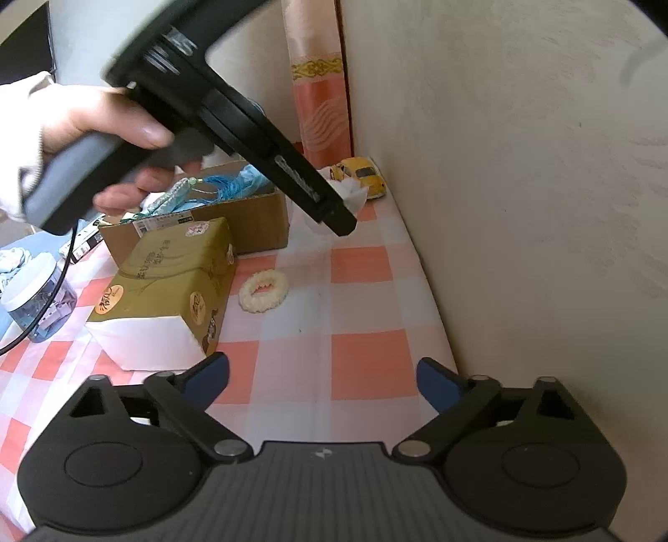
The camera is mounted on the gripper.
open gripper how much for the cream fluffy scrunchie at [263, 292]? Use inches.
The cream fluffy scrunchie at [263, 292]: about 1.8 inches.
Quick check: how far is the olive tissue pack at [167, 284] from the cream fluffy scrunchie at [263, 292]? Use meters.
The distance is about 0.088 meters.
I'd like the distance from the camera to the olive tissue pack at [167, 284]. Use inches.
Roughly 8.0 inches from the viewpoint.
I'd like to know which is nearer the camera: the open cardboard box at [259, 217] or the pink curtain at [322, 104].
Closer: the open cardboard box
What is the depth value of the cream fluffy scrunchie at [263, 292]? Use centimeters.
Estimated at 26.8 centimeters.
